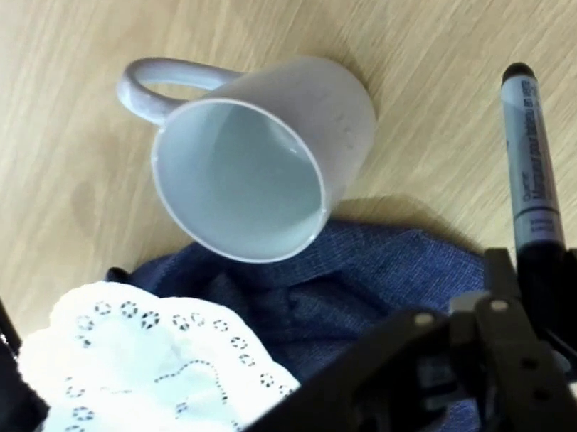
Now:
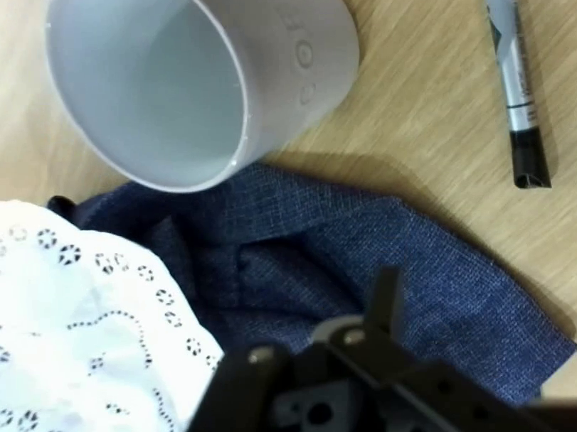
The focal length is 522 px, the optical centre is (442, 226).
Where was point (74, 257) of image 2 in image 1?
[154, 321]
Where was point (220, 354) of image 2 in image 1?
[294, 381]
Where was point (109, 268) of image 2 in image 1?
[186, 326]
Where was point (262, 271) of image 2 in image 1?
[310, 307]
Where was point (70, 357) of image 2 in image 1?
[158, 405]
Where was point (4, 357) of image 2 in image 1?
[89, 415]
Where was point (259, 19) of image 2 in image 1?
[320, 122]
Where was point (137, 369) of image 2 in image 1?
[216, 406]
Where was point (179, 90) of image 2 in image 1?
[239, 173]
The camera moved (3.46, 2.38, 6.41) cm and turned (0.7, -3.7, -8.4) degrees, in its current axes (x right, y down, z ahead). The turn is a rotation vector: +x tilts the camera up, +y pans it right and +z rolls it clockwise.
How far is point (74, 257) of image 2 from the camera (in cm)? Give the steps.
In image 1: (154, 321)
Lens distortion: small
Corrected for the turn = (154, 321) rotated by (-0.7, 3.7, 8.4) degrees = (185, 285)
Shift in x = 185 - 74 = 111 px
Pixels from centre = 185 - 442 = -257 px
Depth = (focal length · move right - pixels from centre · move ahead) / shift = (522 · 3.46 - (-257) · 6.41) / 111 = (1806.12 - (-1647.37)) / 111 = 3453.49 / 111 = 31.1 cm
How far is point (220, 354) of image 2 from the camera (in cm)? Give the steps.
In image 1: (294, 381)
Lens distortion: small
Corrected for the turn = (294, 381) rotated by (-0.7, 3.7, 8.4) degrees = (308, 365)
Shift in x = 308 - 220 = 88 px
Pixels from centre = 308 - 442 = -134 px
Depth = (focal length · move right - pixels from centre · move ahead) / shift = (522 · 3.46 - (-134) · 6.41) / 88 = (1806.12 - (-858.94)) / 88 = 2665.06 / 88 = 30.3 cm
